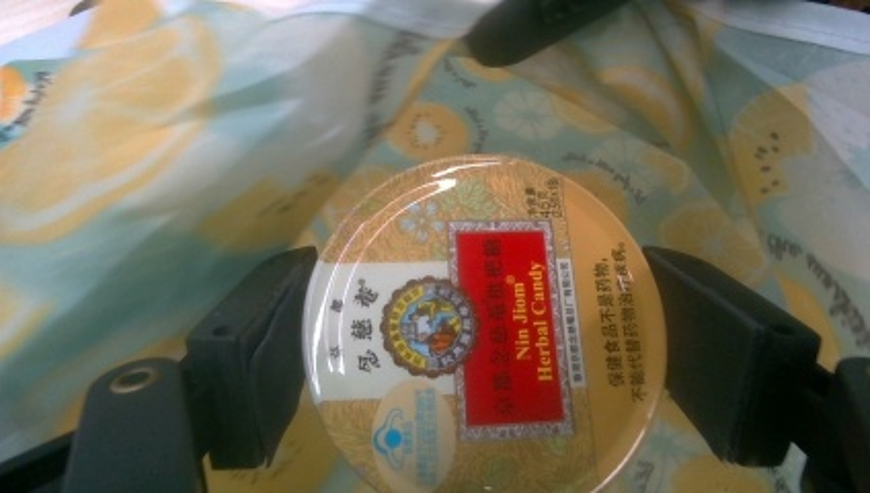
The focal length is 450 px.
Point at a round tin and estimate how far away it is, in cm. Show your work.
Position in the image: (485, 325)
Edges: (306, 323), (661, 323)
Span in pixels = 661 - 306 = 355 px
Physical span ≈ 6.0 cm
Distance = focal length × physical span / span in pixels = 450 × 6.0 / 355 = 7.6 cm
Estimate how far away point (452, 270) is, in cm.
7.5
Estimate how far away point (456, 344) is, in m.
0.072
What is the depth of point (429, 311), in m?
0.073
